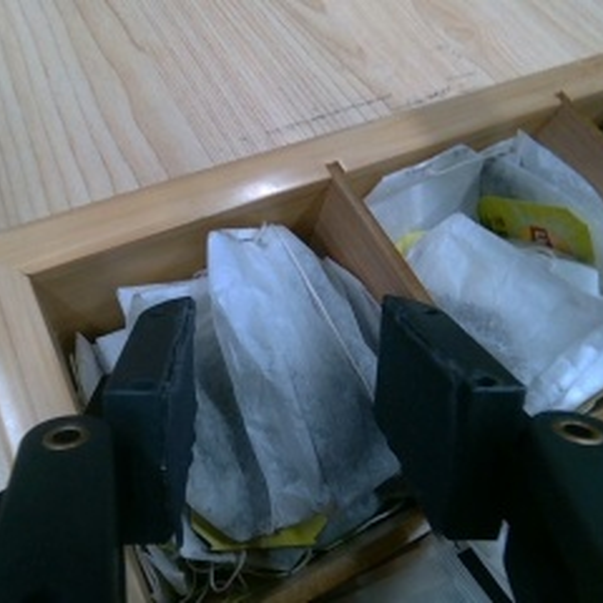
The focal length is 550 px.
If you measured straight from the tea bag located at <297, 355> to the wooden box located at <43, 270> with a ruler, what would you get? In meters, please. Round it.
Somewhere around 0.05m.
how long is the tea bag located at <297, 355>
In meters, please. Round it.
0.06m end to end.
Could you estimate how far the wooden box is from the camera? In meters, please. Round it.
Somewhere near 0.10m.
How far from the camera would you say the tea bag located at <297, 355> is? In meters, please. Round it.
It's about 0.11m away.
